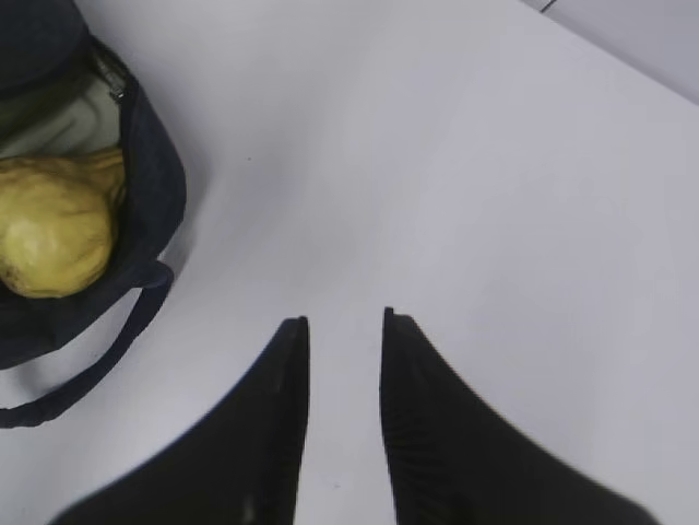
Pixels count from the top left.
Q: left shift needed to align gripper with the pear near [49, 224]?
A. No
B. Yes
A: B.
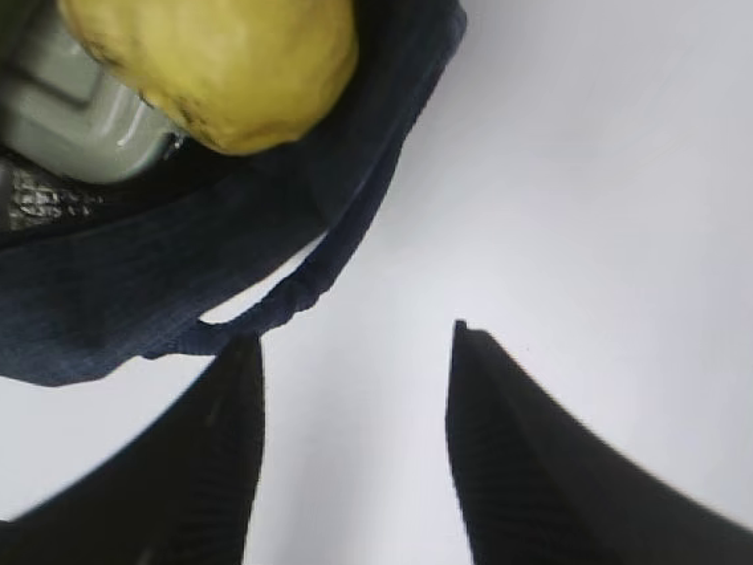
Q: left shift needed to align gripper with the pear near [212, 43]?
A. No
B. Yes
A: B.
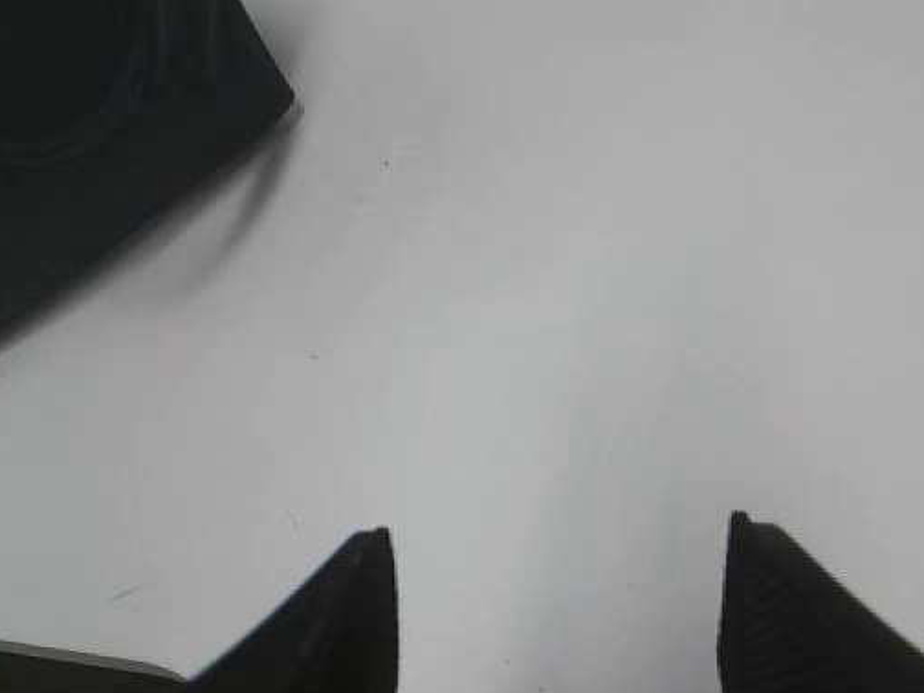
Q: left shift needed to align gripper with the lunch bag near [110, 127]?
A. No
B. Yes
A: B.
